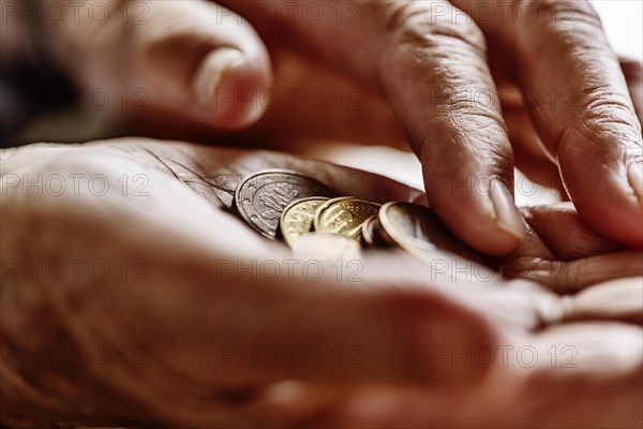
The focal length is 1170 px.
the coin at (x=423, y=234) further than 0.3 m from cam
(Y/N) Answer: N
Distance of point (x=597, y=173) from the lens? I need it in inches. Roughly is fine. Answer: Its depth is about 9 in.
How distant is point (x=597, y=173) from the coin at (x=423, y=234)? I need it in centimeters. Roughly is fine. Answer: Just about 4 cm.
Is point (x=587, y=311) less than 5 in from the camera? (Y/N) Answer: N
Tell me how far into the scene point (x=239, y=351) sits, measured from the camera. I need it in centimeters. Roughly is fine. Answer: Roughly 17 cm.
